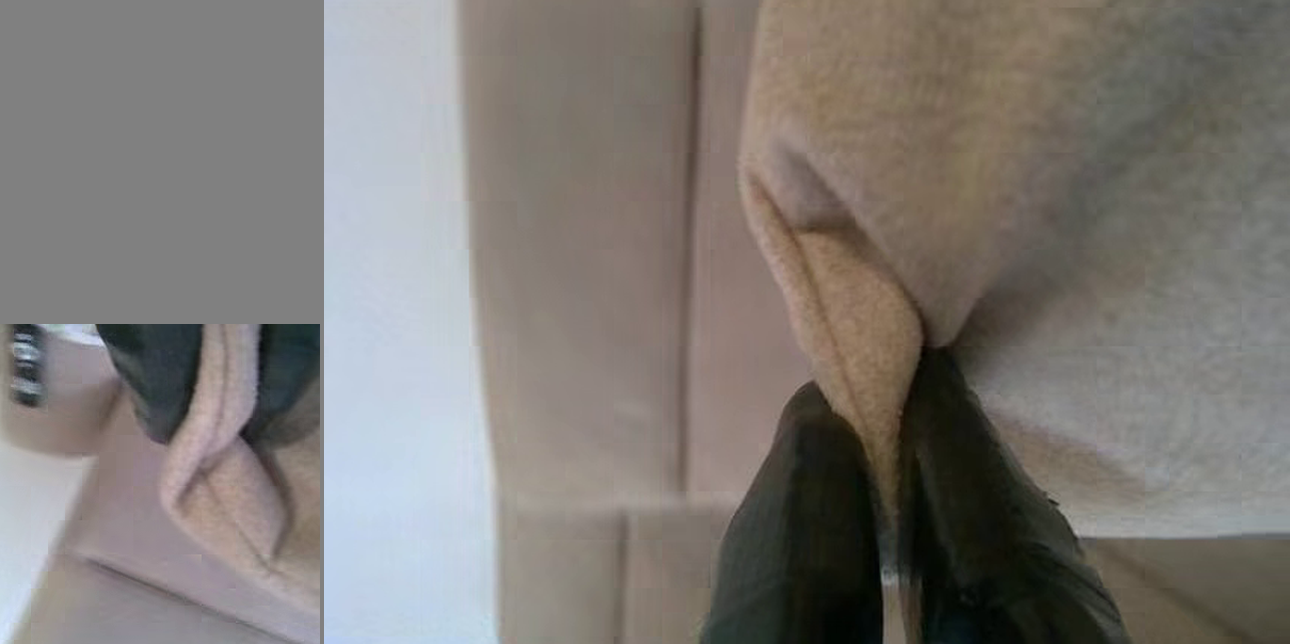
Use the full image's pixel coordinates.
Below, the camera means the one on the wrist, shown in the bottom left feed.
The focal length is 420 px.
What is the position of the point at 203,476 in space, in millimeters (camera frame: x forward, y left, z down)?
(85, -9, -1)

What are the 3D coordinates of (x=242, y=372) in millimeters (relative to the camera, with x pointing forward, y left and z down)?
(63, -12, -16)

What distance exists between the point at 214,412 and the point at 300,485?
0.116 ft

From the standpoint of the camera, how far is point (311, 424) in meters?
0.09

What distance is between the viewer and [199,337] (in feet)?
0.20

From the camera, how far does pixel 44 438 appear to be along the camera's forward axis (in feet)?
2.79

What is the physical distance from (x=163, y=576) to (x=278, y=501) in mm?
593

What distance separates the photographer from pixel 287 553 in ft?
0.30

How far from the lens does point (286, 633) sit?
2.267 ft

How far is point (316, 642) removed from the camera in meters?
0.70

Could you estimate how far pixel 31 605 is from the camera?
0.63m

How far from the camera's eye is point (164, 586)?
66.7 cm
